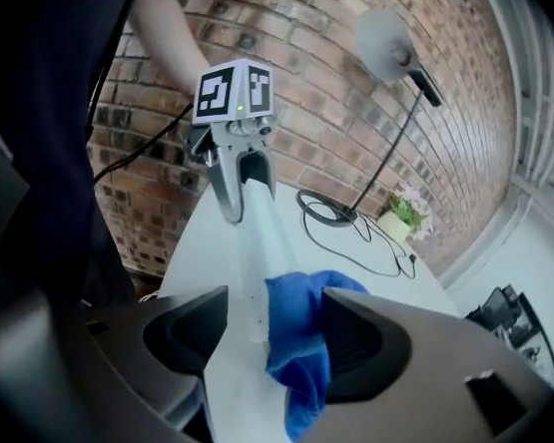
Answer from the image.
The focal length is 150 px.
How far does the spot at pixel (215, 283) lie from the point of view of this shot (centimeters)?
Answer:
13.4 cm
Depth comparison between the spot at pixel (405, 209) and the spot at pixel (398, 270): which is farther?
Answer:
the spot at pixel (405, 209)
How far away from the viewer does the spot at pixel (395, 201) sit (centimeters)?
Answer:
47.2 cm
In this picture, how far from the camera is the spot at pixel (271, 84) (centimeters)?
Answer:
14.7 cm
